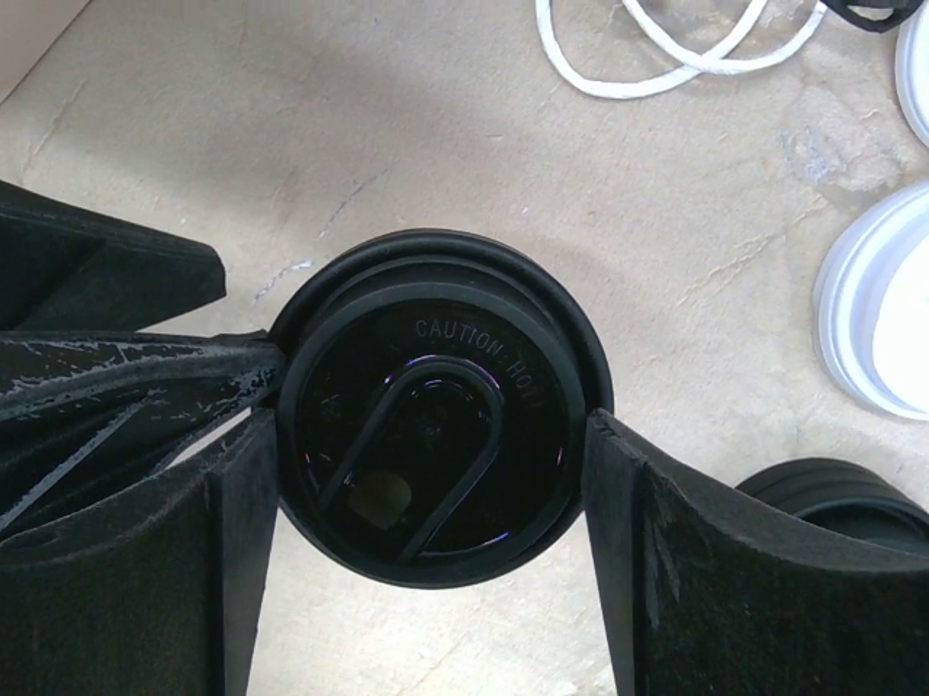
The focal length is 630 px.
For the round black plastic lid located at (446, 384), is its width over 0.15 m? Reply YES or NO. NO.
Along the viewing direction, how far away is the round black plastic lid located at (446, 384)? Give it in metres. Roughly 0.14 m.
